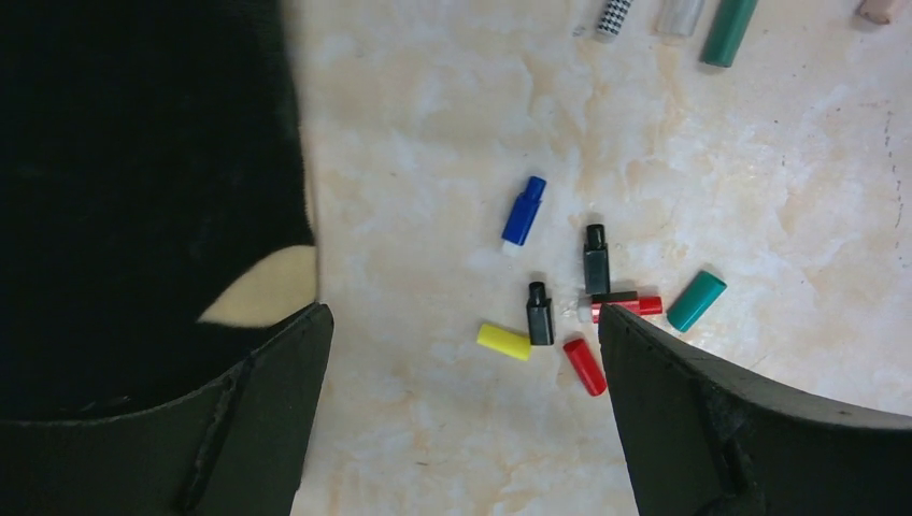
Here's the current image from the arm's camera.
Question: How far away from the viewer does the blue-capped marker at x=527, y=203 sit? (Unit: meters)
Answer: Approximately 0.227 m

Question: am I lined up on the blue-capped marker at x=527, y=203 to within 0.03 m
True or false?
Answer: False

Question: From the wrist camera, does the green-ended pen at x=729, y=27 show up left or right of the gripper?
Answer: Right

